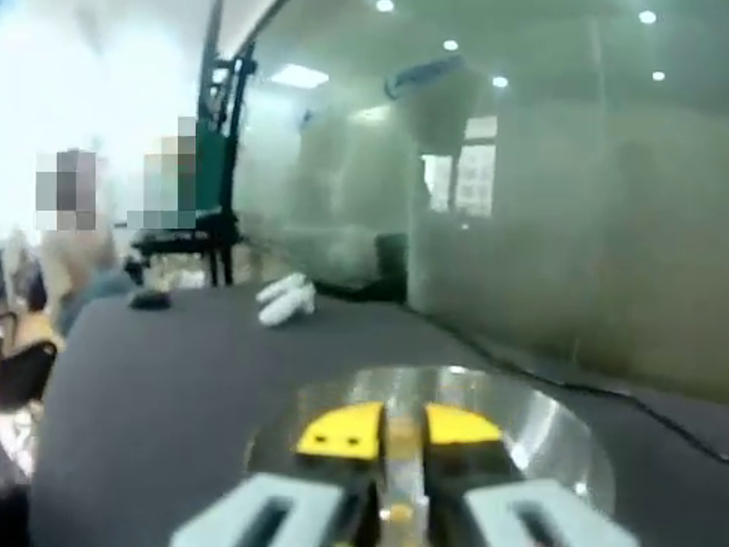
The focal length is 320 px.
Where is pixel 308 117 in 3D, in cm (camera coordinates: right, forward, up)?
(-22.1, 105.1, 57.2)

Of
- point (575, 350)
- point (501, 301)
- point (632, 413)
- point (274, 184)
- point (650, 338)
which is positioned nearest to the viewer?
point (632, 413)

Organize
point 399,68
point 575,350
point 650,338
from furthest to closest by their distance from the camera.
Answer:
point 399,68
point 575,350
point 650,338

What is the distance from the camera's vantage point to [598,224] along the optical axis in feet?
1.20

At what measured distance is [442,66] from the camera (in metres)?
0.56

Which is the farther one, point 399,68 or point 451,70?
point 399,68

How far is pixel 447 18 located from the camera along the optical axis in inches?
20.37

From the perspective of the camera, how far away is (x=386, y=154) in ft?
2.42

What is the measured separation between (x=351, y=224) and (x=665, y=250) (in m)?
0.75

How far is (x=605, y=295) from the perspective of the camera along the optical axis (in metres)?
0.37

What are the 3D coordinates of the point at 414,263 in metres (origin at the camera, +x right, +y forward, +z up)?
(0.113, 0.707, 0.022)

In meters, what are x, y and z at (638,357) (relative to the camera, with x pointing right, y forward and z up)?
(0.402, 0.323, -0.135)

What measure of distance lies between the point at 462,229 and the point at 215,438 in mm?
534

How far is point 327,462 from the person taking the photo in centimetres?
7.3

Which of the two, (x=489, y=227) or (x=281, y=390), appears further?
(x=489, y=227)

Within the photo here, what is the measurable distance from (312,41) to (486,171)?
3.302ft

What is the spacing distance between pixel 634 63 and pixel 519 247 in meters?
0.38

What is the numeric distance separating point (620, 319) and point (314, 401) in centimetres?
43.9

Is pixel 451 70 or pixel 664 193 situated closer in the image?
pixel 664 193

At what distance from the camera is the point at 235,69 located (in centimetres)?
75.6

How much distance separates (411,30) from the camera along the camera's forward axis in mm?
608

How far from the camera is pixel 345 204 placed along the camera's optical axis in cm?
89.7

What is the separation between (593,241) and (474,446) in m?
0.44
